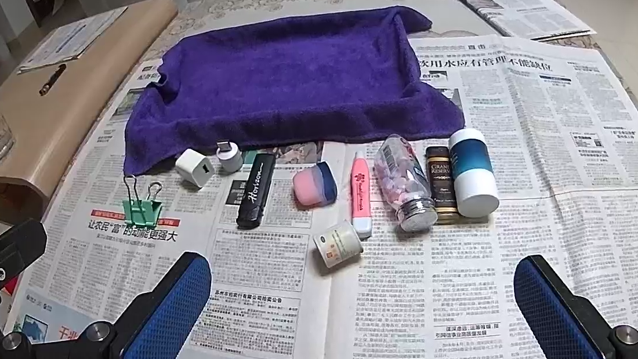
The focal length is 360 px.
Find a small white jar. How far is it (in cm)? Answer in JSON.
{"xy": [337, 244], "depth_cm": 26.1}
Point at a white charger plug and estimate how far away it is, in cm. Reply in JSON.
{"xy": [195, 167], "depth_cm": 32.3}
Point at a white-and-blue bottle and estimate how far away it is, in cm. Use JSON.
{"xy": [472, 171], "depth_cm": 28.6}
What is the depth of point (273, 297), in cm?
26.1
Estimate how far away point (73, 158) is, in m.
0.384
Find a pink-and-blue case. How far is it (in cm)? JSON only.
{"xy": [314, 185], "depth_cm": 30.8}
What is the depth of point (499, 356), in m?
0.216
